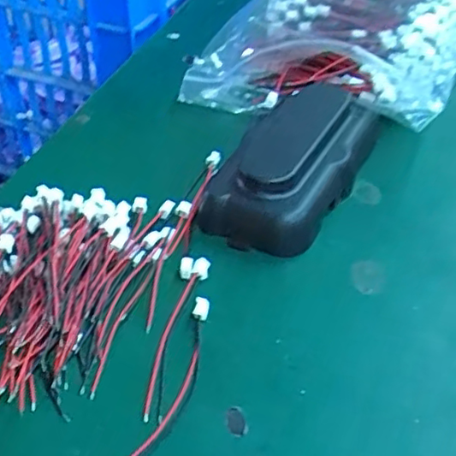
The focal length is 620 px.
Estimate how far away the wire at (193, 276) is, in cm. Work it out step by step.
Opposite edges: (191, 257), (146, 423)
Actual span ~ 6.3 cm
Span in the image = sqrt((191 - 146)**2 + (423 - 257)**2) = 172 px
Depth = focal length * actual span / span in the image = 620 * 6.3 / 172 = 22.7 cm
